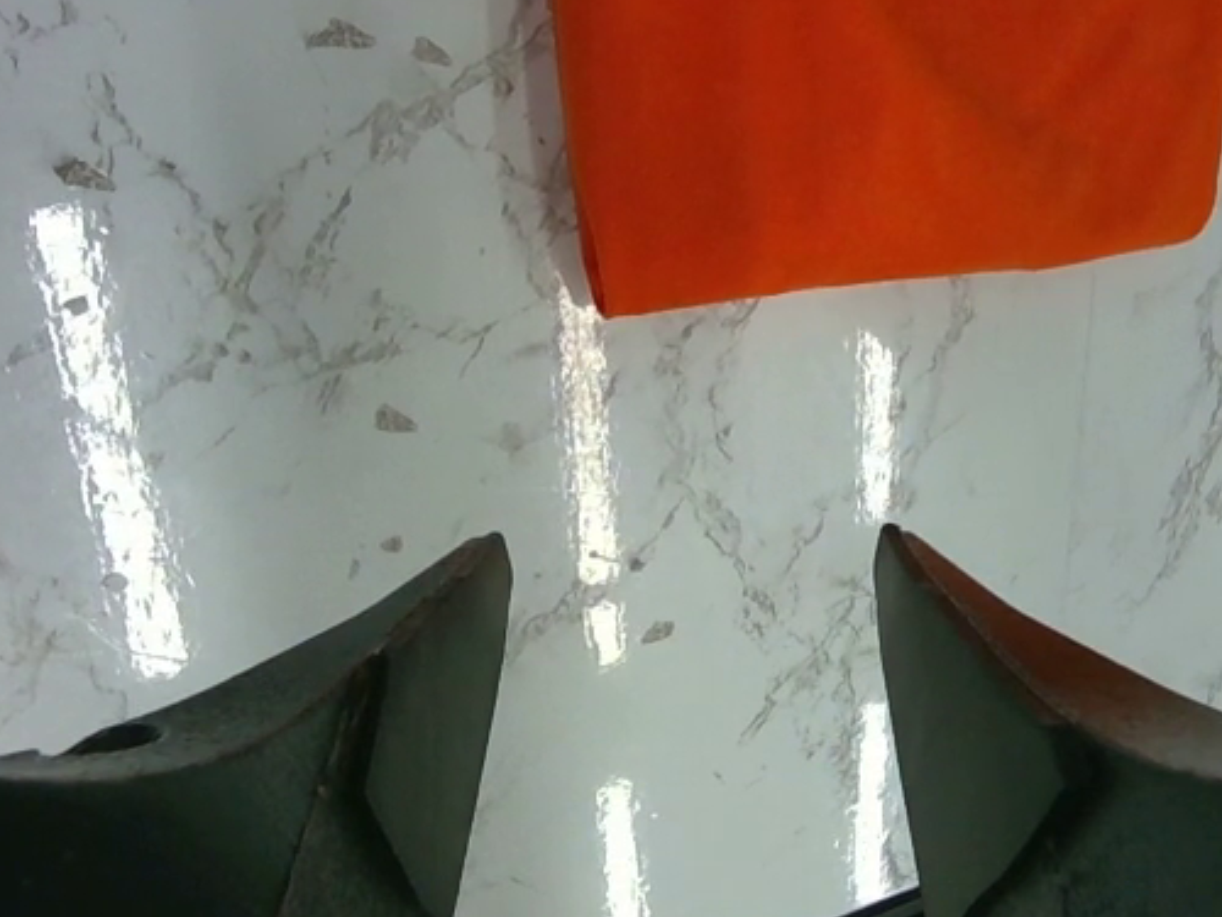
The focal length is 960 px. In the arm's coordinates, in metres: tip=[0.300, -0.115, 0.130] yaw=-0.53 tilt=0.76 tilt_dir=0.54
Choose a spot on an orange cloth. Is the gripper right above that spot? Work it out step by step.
Orange cloth: at (856, 62)
Spot straight below the gripper: (508, 409)
Offset right in the picture: about 0.083 m
Offset up in the picture: about 0.088 m
Picture right, in the arm's axes = (cos(yaw), sin(yaw)) = (cos(-0.53), sin(-0.53)) = (0.863, -0.506)
Picture up, in the arm's axes = (-sin(yaw), cos(yaw)) = (0.506, 0.863)
Move = offset right * picture right + offset up * picture up = 0.083 * (0.863, -0.506) + 0.088 * (0.506, 0.863) = (0.116, 0.034) m
Target = tip + move = (0.300, -0.115) + (0.116, 0.034) = (0.416, -0.081) m
Length of the move = sqrt(0.116^2 + 0.034^2) = 0.121 m
Lined up (within 0.02 m)? 0.121 >= 0.02, so no
